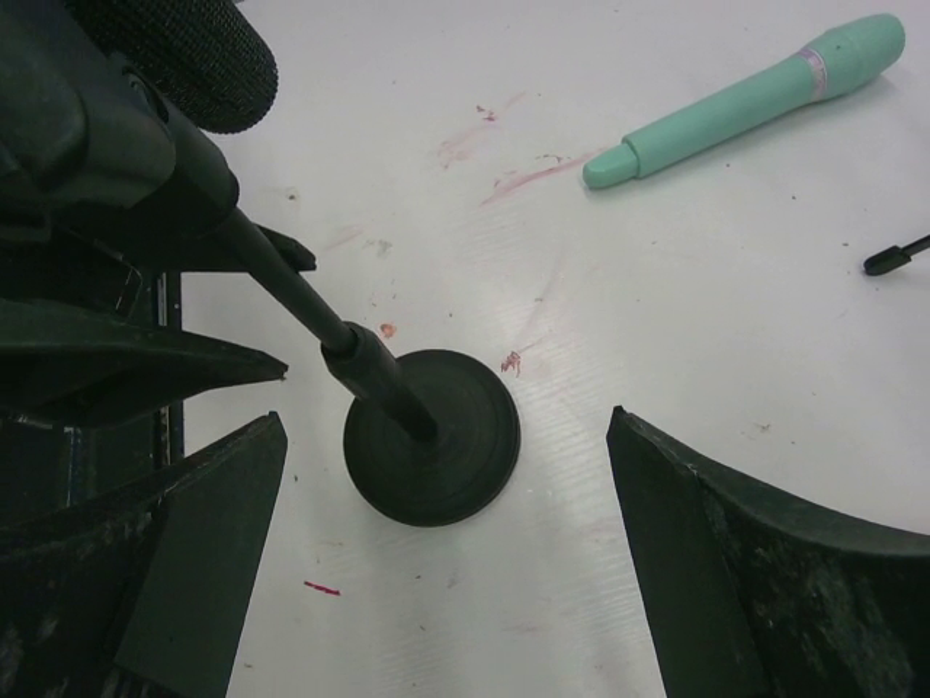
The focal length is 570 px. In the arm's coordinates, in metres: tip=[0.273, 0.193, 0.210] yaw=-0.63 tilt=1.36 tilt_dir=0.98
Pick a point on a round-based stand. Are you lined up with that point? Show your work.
Round-based stand: at (433, 436)
Spot straight below the gripper: (517, 549)
Error right in the image ≈ -0.046 m
Error up in the image ≈ 0.065 m
Image right, in the arm's axes = (cos(yaw), sin(yaw)) = (cos(-0.63), sin(-0.63)) = (0.808, -0.589)
Image up, in the arm's axes = (-sin(yaw), cos(yaw)) = (0.589, 0.808)
Move = error right · image right + error up · image up = -0.046 · (0.808, -0.589) + 0.065 · (0.589, 0.808) = (0.001, 0.080) m
New position = tip + move = (0.273, 0.193) + (0.001, 0.080) = (0.274, 0.273) m
Distance to move = √(0.001² + 0.080²) = 0.080 m
Lined up (within 0.02 m)? 0.080 ≥ 0.02, so no
